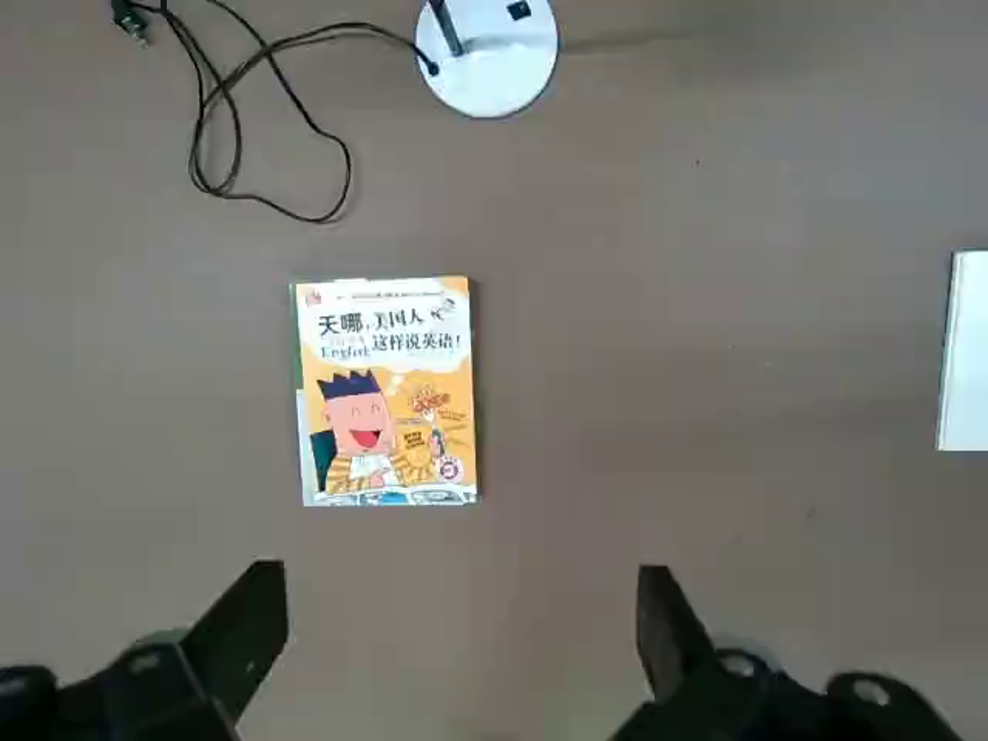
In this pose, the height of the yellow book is 1.2 in.
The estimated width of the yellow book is 7.3 in.
